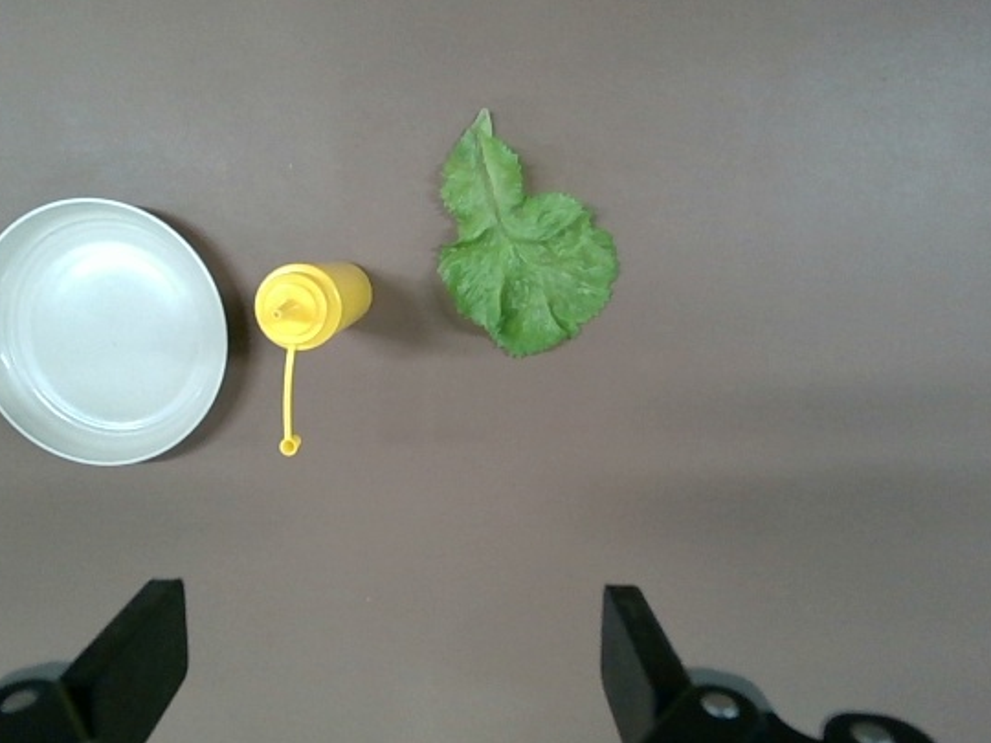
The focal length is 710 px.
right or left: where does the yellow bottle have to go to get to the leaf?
Right.
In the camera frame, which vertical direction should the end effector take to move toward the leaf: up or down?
Up.
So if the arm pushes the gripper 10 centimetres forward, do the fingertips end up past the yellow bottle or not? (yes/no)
No.
